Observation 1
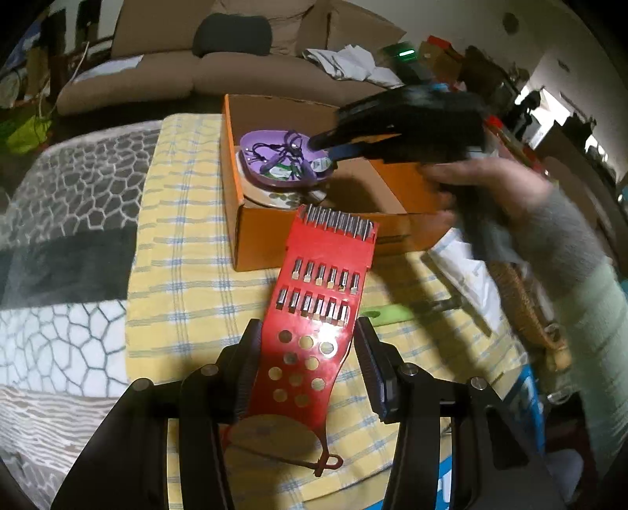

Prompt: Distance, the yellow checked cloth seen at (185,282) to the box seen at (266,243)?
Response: 0.091 meters.

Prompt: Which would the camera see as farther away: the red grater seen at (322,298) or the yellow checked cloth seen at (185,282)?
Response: The yellow checked cloth.

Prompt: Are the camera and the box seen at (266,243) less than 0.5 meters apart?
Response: Yes.

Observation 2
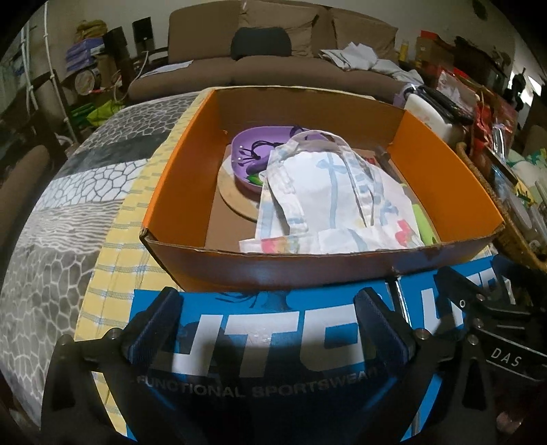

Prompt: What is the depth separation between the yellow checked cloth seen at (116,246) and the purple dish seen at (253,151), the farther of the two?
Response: 0.078 meters.

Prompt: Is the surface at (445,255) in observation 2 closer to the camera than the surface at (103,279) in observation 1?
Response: Yes.

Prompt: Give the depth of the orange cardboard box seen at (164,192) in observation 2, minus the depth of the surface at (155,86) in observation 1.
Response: -0.442 meters.

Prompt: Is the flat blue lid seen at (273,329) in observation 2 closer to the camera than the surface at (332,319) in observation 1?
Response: Yes.

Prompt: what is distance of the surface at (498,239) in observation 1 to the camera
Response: 0.137 meters.

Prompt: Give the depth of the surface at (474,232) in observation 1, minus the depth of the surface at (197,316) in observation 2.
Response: 0.047 meters.

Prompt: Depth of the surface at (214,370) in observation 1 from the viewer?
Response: 0.074 meters.

